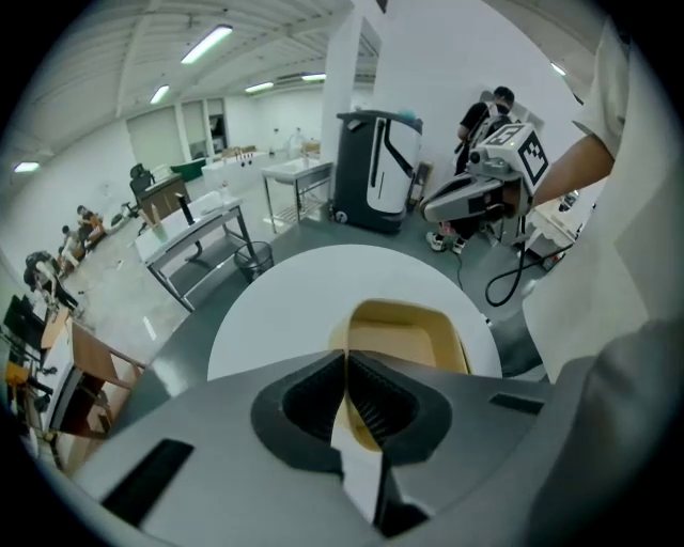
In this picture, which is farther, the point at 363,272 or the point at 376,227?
the point at 376,227

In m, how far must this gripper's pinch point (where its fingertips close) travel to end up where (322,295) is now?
0.190

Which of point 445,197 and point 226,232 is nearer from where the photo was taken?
point 445,197

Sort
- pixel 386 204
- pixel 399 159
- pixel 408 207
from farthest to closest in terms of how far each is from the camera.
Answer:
pixel 408 207 → pixel 386 204 → pixel 399 159

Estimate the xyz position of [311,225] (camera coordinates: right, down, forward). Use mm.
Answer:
(-349, -469, 1642)

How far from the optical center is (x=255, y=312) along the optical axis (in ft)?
0.838

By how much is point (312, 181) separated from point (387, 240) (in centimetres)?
99.5

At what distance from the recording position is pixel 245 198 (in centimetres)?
259.3

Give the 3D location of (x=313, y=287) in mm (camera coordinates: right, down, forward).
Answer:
(-59, 33, 303)

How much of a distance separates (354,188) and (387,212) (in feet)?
1.251

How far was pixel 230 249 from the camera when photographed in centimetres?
109.2

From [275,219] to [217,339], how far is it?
2.183m

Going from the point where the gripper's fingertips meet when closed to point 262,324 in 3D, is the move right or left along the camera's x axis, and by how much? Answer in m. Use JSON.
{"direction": "left", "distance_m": 0.144}

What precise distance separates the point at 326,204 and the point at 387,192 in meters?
0.911

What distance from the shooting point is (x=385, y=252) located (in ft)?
1.269

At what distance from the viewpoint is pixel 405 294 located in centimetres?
31.0

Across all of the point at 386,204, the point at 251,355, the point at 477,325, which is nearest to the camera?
the point at 251,355

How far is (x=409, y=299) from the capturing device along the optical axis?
0.302m

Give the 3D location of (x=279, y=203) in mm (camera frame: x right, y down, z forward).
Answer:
(-1063, -1094, 2416)

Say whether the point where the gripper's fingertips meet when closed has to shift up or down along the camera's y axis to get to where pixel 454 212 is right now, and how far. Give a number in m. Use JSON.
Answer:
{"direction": "up", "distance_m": 0.126}

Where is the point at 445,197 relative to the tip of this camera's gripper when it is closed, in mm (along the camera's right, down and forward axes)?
(124, -150, 72)

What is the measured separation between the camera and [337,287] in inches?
12.08

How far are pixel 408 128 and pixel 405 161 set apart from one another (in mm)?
268

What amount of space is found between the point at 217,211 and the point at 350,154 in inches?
43.84

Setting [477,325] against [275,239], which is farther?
[275,239]

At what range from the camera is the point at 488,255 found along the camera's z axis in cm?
164.9

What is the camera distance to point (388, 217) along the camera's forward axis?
4.874ft
